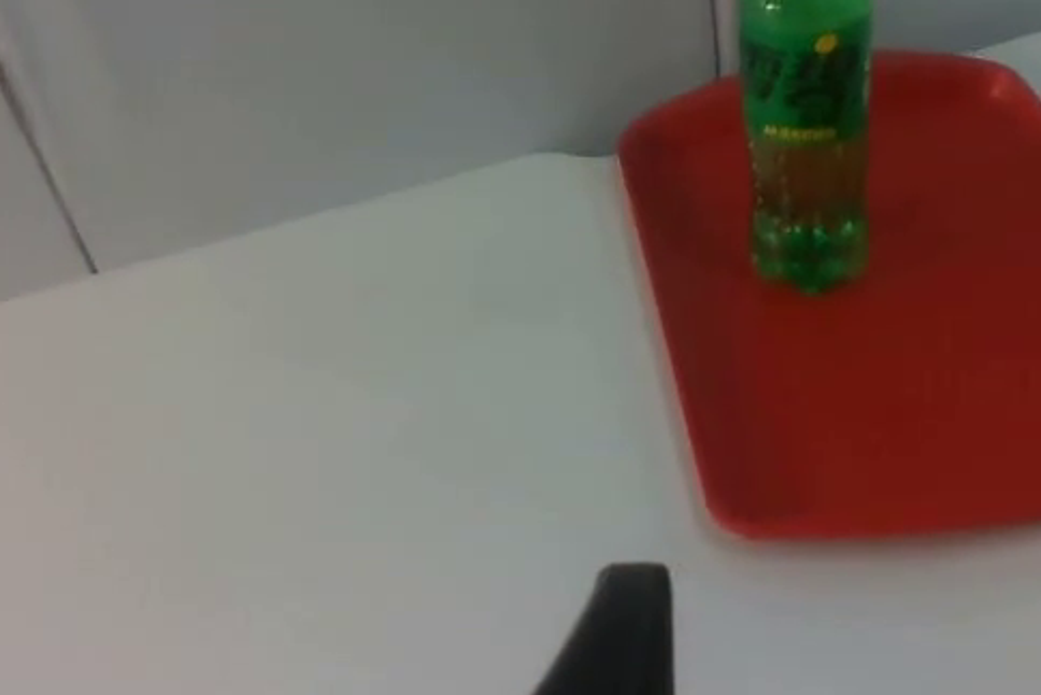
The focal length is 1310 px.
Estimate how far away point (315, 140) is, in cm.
76.2
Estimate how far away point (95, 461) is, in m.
0.64
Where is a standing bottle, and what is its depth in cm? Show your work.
Pixel: (809, 76)
Opposite edges: (740, 51), (869, 53)
Size in pixels = sqrt((869 - 740)^2 + (53 - 51)^2) = 129 px
Real size: about 6.0 cm
Depth = focal length * real size / size in pixels = 1310 * 6.0 / 129 = 60.9 cm
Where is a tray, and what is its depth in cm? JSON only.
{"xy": [1007, 375], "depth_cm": 62.8}
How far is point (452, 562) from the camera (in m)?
0.57
